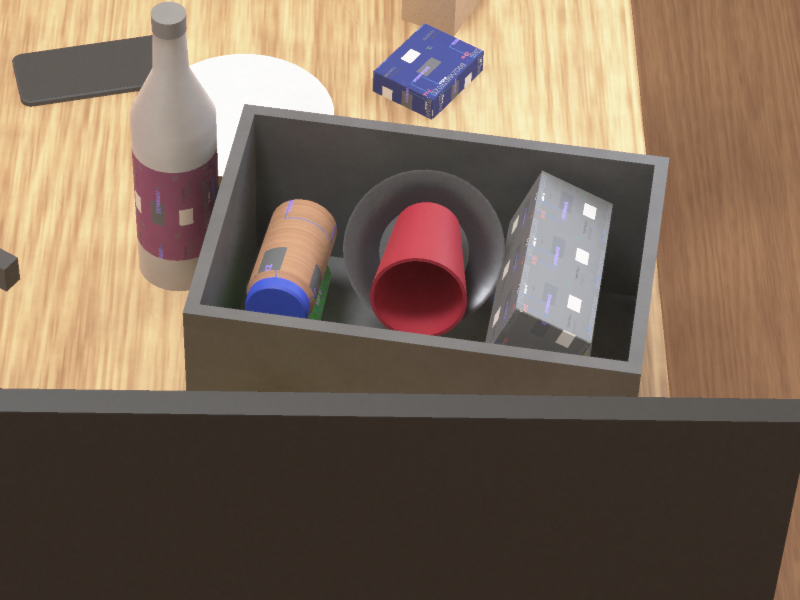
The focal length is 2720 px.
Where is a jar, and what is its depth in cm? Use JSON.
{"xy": [292, 260], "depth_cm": 235.1}
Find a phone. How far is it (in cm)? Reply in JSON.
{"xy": [83, 71], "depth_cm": 268.6}
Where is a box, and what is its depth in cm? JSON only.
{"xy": [551, 269], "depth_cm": 229.6}
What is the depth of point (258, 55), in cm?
268.6
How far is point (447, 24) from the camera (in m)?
2.74
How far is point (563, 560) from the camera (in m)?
1.86
